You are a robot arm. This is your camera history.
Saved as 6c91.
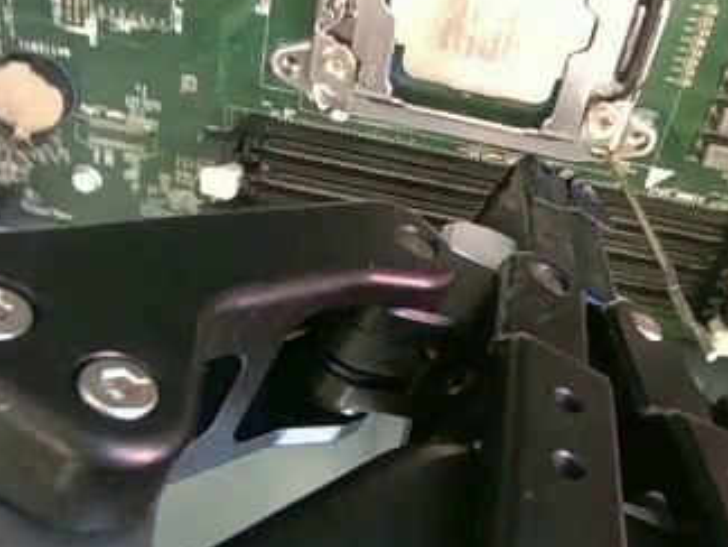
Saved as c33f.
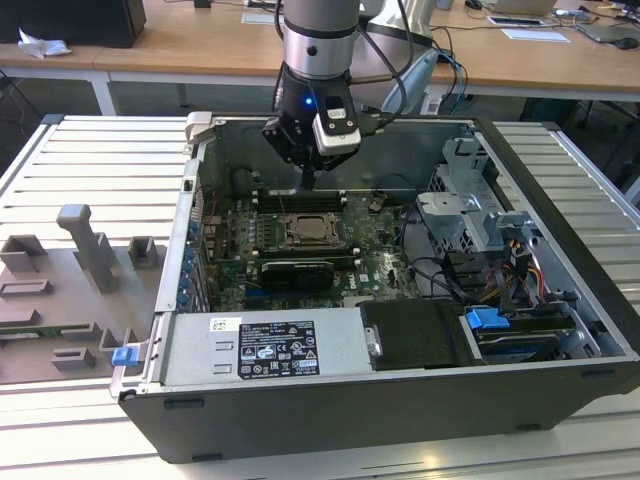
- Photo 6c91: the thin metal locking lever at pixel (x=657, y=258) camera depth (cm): 24.7
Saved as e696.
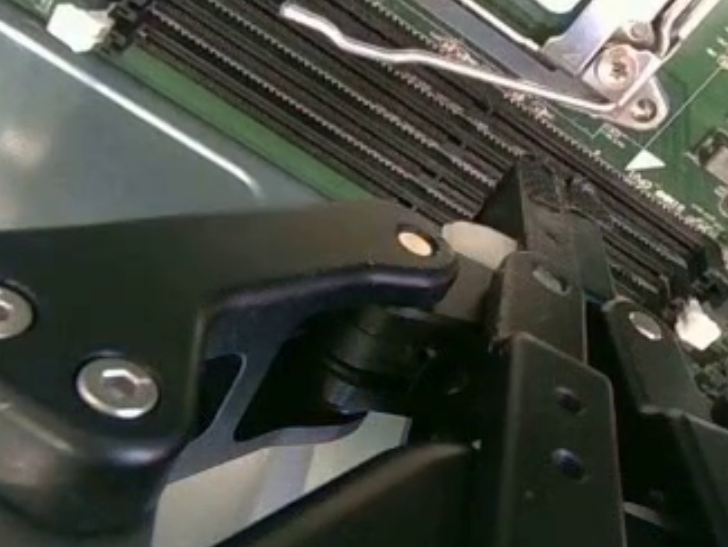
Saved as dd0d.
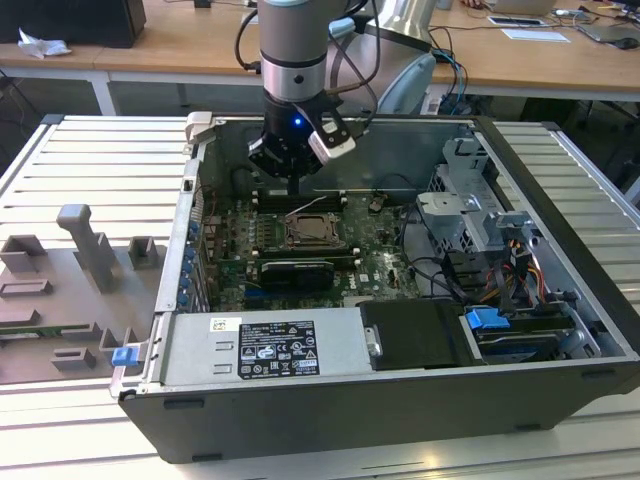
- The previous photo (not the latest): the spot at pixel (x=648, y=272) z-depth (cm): 20.5
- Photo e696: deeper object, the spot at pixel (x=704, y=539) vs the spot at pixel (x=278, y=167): spot at pixel (x=278, y=167)
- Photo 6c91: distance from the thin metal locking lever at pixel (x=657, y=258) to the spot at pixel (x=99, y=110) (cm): 15.9
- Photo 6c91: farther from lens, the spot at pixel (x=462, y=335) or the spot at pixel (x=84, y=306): spot at pixel (x=462, y=335)
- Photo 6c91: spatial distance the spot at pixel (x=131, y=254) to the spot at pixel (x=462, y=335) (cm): 4.3
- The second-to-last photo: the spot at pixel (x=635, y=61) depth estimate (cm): 17.4
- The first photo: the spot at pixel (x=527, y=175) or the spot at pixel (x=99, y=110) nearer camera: spot at pixel (x=527, y=175)
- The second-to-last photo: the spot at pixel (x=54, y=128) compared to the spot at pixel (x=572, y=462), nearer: spot at pixel (x=572, y=462)
